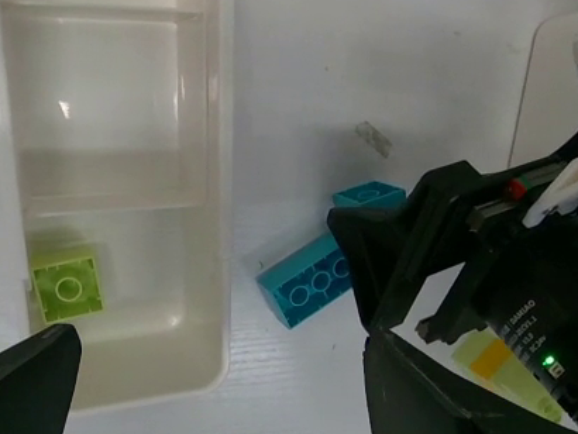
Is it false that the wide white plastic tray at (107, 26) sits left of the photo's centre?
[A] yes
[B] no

B

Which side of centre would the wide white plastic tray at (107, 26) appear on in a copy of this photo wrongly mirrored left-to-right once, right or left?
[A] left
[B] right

B

